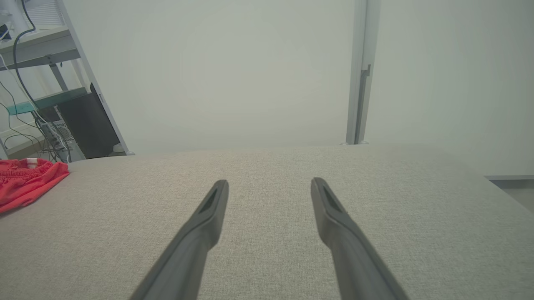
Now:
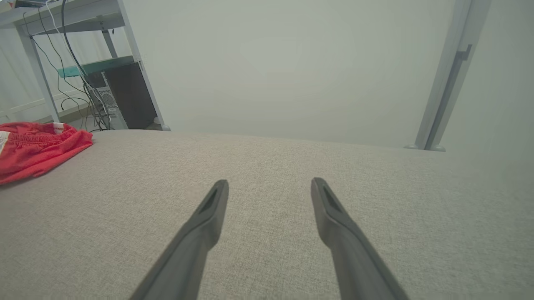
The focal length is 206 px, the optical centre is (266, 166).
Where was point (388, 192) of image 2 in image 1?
[310, 173]
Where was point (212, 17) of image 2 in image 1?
[168, 53]
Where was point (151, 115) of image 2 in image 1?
[111, 143]
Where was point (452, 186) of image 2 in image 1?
[351, 164]
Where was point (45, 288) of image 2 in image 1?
[71, 273]
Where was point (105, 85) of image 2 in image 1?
[59, 118]
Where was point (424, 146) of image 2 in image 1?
[354, 142]
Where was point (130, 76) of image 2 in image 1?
[85, 107]
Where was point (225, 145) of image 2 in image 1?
[192, 159]
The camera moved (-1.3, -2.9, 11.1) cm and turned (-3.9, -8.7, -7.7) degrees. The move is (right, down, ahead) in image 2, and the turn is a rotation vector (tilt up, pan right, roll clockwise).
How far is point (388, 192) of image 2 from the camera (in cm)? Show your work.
Same point in image 1: (310, 173)
Lens distortion: small
Without the rotation = (310, 173) rotated by (3.9, 8.7, 7.7) degrees = (343, 167)
Parallax in x = 343 - 388 = -45 px
Pixels from centre = 343 - 266 = 77 px
Depth = (focal length * move right - pixels from centre * move ahead) / parallax = (206 * (-1.3) - 77 * 11.1) / (-45) = (-267.8 - 854.7) / (-45) = -1122.5 / (-45) = 24.9 cm
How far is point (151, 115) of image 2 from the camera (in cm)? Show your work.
Same point in image 1: (111, 143)
Lens distortion: small
Without the rotation = (111, 143) rotated by (3.9, 8.7, 7.7) degrees = (159, 114)
Parallax in x = 159 - 151 = 8 px, too small to triangulate
Depth by eye: about 171.7 cm
